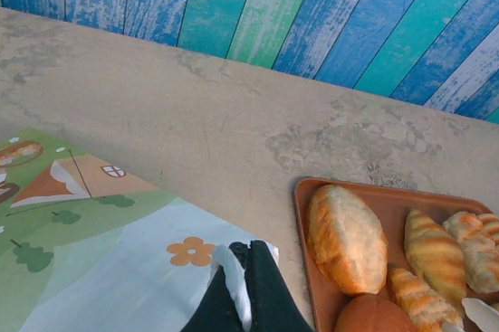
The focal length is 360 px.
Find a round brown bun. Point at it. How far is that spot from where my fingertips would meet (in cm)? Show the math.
Where the fingertips would meet: pixel (247, 260), depth ≈ 9.5 cm
Round brown bun: pixel (373, 327), depth ≈ 36.1 cm
Ahead = object depth - fingertip depth = 36.1 - 9.5 = 26.6 cm
Right of the fingertips ≈ 13.2 cm
Down from the fingertips ≈ 16.2 cm
Straight-line distance = √(ahead² + right² + down²) = √(26.6² + 13.2² + 16.2²) = 33.8 cm
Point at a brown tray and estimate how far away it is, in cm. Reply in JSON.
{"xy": [389, 203], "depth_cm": 54.6}
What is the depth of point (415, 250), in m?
0.47
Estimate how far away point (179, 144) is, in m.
0.49
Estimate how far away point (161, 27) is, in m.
0.62
